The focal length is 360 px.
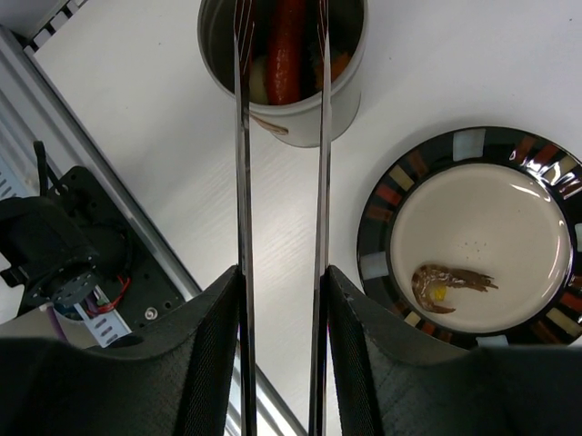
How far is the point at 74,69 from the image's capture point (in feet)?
1.318

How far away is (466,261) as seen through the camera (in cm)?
33.8

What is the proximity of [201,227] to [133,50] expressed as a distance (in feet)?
0.689

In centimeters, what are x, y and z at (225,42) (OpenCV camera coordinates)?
(-4.6, -12.5, 24.6)

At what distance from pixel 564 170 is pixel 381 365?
0.343m

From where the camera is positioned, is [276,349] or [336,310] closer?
[336,310]

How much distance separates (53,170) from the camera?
1.344ft

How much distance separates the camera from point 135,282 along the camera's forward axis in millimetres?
391

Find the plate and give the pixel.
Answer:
(382,228)

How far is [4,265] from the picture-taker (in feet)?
0.801

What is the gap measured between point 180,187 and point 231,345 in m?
0.305

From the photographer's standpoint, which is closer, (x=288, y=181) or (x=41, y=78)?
(x=288, y=181)

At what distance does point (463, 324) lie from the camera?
338 millimetres

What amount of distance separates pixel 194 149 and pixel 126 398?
36.1 cm

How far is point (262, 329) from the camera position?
383 millimetres

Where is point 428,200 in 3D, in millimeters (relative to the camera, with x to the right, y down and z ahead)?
(131, -20, 337)

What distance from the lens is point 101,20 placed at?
0.393 m

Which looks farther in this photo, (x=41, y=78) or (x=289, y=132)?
(x=41, y=78)

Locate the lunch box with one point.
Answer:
(300,123)
